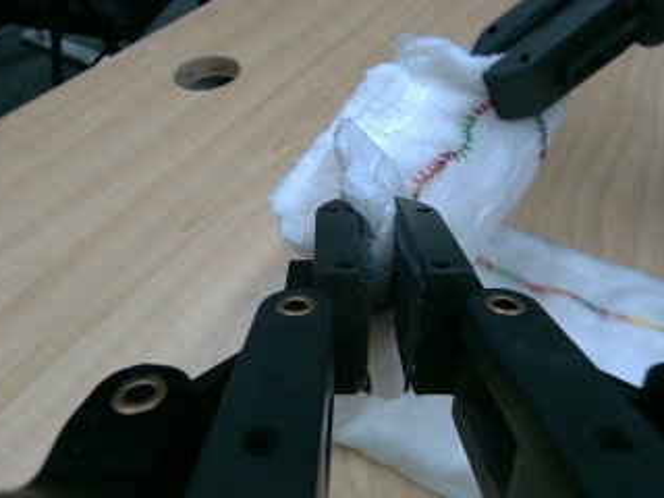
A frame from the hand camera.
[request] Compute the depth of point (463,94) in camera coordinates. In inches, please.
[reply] 5.5 inches
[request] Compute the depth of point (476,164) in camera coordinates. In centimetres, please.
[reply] 14.1 centimetres
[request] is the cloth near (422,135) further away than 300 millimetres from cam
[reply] no
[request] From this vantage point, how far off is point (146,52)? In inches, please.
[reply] 14.4 inches
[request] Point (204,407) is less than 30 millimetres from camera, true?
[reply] no
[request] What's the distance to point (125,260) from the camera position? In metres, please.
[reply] 0.229 metres
